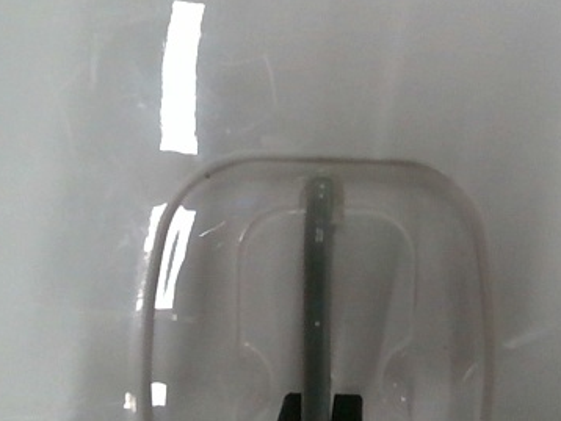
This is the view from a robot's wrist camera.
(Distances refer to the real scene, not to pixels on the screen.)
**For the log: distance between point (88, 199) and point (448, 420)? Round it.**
13 centimetres.

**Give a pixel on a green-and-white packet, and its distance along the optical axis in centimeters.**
Not visible.

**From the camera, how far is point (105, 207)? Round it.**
18 centimetres.

